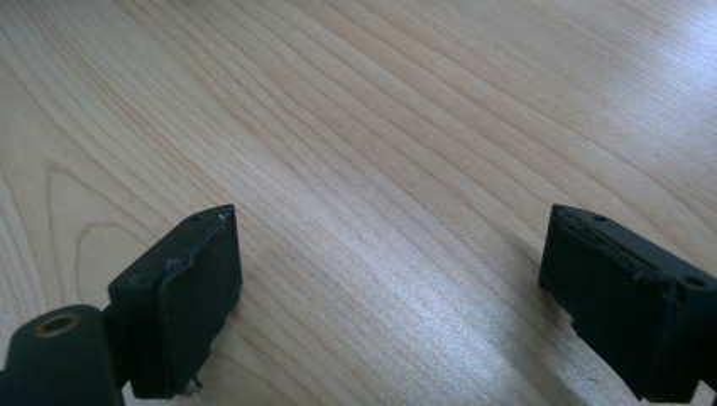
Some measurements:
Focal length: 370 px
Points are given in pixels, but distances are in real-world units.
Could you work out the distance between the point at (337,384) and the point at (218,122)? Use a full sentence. The point at (218,122) lies at a distance from the point at (337,384) of about 9.3 cm.
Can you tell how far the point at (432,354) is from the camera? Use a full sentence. From the lens, the point at (432,354) is about 9.2 cm away.
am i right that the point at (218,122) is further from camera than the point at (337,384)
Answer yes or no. yes
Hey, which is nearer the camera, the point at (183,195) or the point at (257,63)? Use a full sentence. Checking the point at (183,195) against the point at (257,63), the one with less depth is the point at (183,195).
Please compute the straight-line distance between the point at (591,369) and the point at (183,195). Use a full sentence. The Euclidean distance from the point at (591,369) to the point at (183,195) measures 12.3 cm.
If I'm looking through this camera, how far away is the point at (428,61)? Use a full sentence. The point at (428,61) has a depth from the camera of 14.2 cm.
